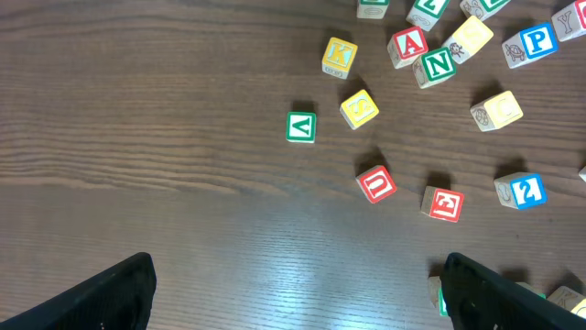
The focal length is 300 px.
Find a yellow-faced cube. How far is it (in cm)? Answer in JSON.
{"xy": [359, 109], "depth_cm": 31.2}
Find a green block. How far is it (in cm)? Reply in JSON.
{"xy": [302, 120], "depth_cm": 31.7}
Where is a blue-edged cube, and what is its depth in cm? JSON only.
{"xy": [519, 187], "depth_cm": 29.8}
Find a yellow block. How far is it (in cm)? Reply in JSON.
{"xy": [472, 35], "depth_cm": 30.0}
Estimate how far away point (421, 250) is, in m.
0.337
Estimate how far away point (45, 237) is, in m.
0.380
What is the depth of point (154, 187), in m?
0.366
